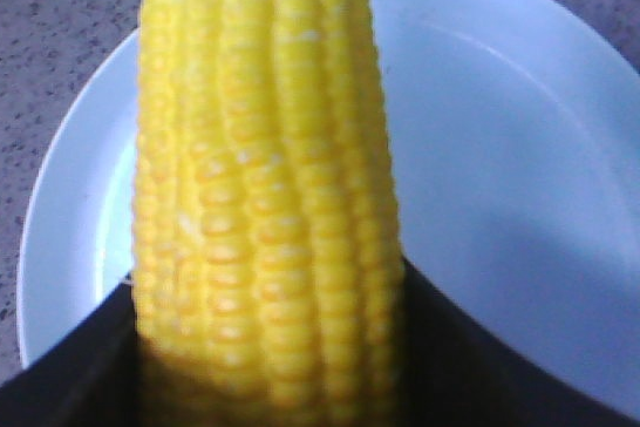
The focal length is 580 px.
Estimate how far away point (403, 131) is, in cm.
17.5
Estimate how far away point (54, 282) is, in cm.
18.1
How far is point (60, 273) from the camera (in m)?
0.18
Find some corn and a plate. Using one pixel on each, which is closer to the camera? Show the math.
Corn: pixel (269, 275), depth ≈ 7.8 cm
Plate: pixel (513, 106), depth ≈ 16.6 cm
Comparison: 7.8 < 16.6
Closer: corn
